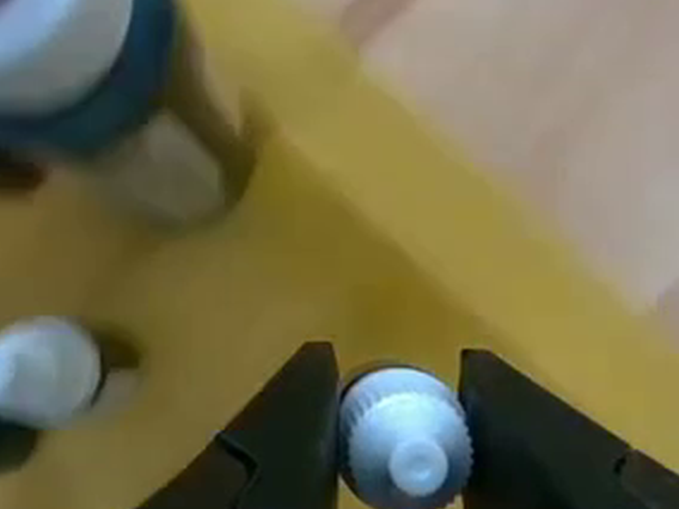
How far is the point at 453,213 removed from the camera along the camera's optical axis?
0.568 feet

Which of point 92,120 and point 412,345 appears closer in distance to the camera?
point 92,120

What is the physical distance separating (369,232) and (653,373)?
6.9 centimetres

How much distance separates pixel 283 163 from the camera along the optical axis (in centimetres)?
17.7

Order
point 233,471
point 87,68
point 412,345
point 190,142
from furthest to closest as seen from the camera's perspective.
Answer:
point 412,345
point 190,142
point 87,68
point 233,471

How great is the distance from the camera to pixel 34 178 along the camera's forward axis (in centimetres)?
18.0

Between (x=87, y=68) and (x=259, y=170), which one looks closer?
(x=87, y=68)

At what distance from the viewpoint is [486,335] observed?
0.170 m

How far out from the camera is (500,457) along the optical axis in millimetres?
83

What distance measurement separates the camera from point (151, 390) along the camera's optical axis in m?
0.174

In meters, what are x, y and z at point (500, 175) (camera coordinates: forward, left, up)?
(0.173, -0.036, 0.018)

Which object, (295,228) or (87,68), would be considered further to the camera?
(295,228)

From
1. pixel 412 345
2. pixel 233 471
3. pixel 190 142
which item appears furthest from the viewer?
pixel 412 345

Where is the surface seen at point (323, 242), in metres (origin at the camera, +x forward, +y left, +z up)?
(0.174, 0.004, 0.003)

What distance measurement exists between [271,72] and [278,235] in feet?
0.124

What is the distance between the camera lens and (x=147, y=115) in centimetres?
10.7

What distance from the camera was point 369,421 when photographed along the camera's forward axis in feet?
0.291

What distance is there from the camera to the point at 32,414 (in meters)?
0.136

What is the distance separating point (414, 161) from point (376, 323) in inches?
1.48

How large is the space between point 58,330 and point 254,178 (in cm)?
5.9

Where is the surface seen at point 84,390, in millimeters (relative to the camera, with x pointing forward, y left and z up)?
(142, 47, -25)

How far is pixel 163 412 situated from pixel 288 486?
4.44 inches

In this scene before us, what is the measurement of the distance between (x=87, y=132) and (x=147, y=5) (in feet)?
0.060
